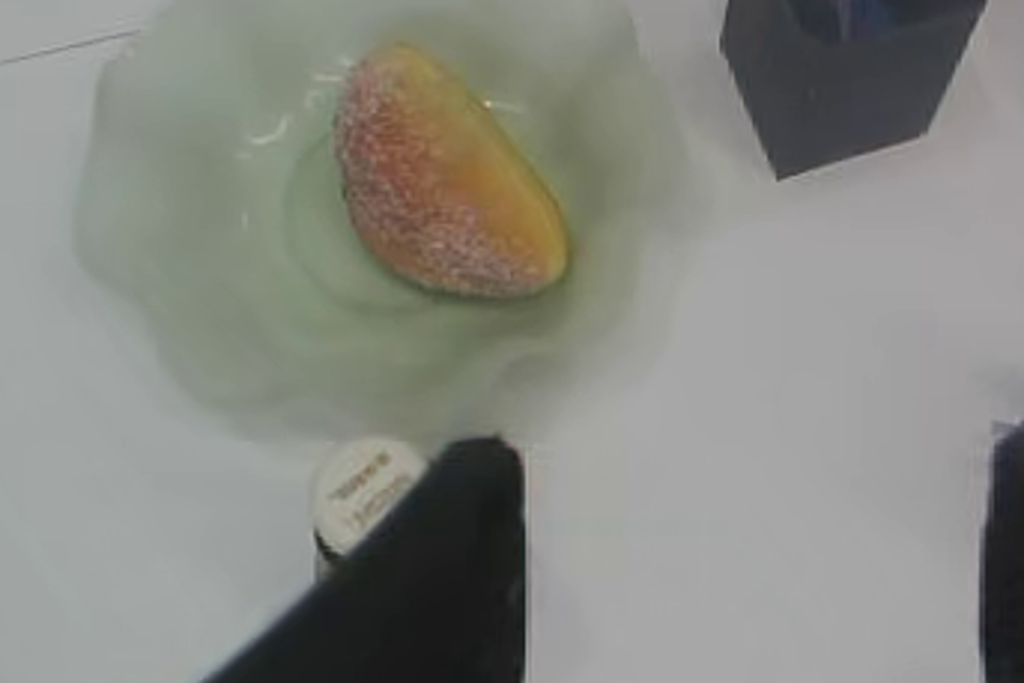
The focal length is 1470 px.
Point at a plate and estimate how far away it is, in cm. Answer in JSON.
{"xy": [177, 263], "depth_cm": 55.0}
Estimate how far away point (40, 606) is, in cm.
52.3
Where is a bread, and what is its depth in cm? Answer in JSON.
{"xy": [452, 174], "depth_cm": 53.9}
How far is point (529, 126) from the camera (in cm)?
61.7
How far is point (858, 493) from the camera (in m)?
0.566
